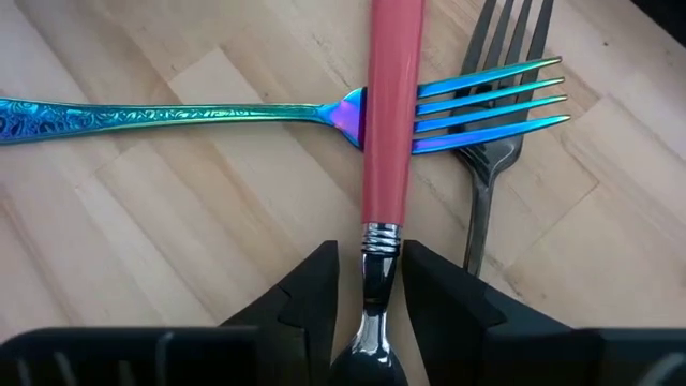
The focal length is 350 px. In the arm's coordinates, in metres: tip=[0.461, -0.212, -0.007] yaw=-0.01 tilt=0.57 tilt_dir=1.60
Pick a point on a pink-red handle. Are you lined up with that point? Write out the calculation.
Pink-red handle: at (397, 91)
Spot straight below the gripper: (373, 254)
Gap right in the picture ≈ 0.006 m
Gap up in the picture ≈ 0.043 m
Picture right, in the arm's axes = (cos(yaw), sin(yaw)) = (cos(-0.01), sin(-0.01)) = (1.000, -0.010)
Picture up, in the arm's axes = (-sin(yaw), cos(yaw)) = (0.010, 1.000)
Move = gap right × picture right + gap up × picture up = 0.006 × (1.000, -0.010) + 0.043 × (0.010, 1.000) = (0.006, 0.043) m
New position = tip + move = (0.461, -0.212) + (0.006, 0.043) = (0.467, -0.169) m
Length of the move = √(0.006² + 0.043²) = 0.043 m
Lined up (within 0.02 m)? 0.043 ≥ 0.02, so no
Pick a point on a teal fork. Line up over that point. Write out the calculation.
Teal fork: at (34, 121)
Spot straight below the gripper: (373, 254)
Gap right in the picture ≈ -0.103 m
Gap up in the picture ≈ 0.039 m
Picture right, in the arm's axes = (cos(yaw), sin(yaw)) = (cos(-0.01), sin(-0.01)) = (1.000, -0.010)
Picture up, in the arm's axes = (-sin(yaw), cos(yaw)) = (0.010, 1.000)
Move = gap right × picture right + gap up × picture up = -0.103 × (1.000, -0.010) + 0.039 × (0.010, 1.000) = (-0.103, 0.040) m
New position = tip + move = (0.461, -0.212) + (-0.103, 0.040) = (0.358, -0.172) m
Length of the move = √((-0.103)² + 0.040²) = 0.110 m
Lined up already (within 0.02 m)? 0.110 ≥ 0.02, so no
